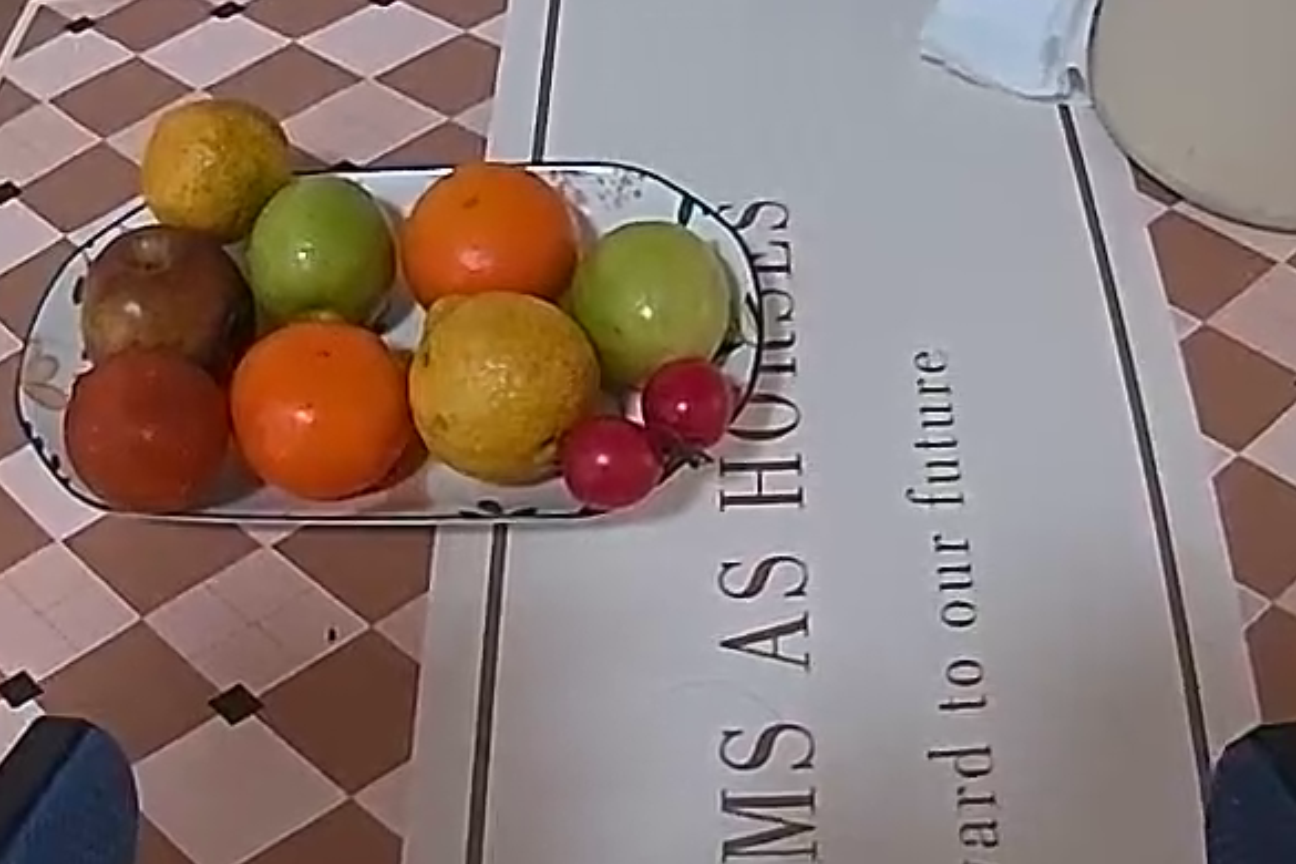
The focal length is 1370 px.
If this image were displayed mirrored, would the part of the white patterned plate at (424, 499) show up on the right or left half?
Answer:
Right
Would turning the camera left swing it away from or toward the white patterned plate at (424, 499)?
Answer:
Toward
